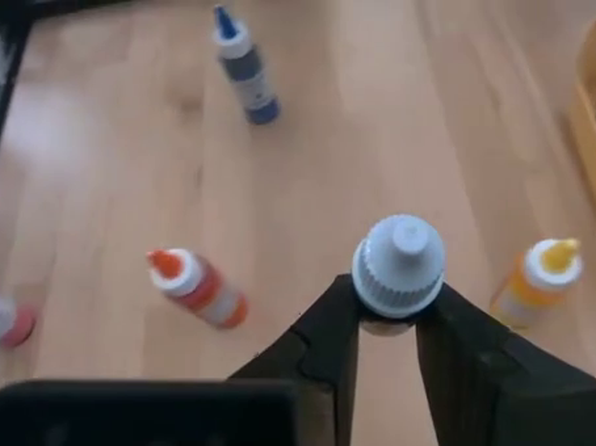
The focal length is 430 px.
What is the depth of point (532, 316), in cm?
27.7
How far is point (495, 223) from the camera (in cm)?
34.7
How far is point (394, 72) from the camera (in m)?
0.430
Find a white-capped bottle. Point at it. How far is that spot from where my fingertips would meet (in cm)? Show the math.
Where the fingertips would meet: at (383, 304), depth: about 10.9 cm
White-capped bottle: at (398, 268), depth: about 7.4 cm
Ahead = object depth - fingertip depth = 7.4 - 10.9 = -3.5 cm
Right of the fingertips: about -0.1 cm
Down from the fingertips: about -1.2 cm
Total distance = sqrt(ahead^2 + right^2 + down^2) = sqrt((-3.5)^2 + (-0.1)^2 + (-1.2)^2) = 3.7 cm
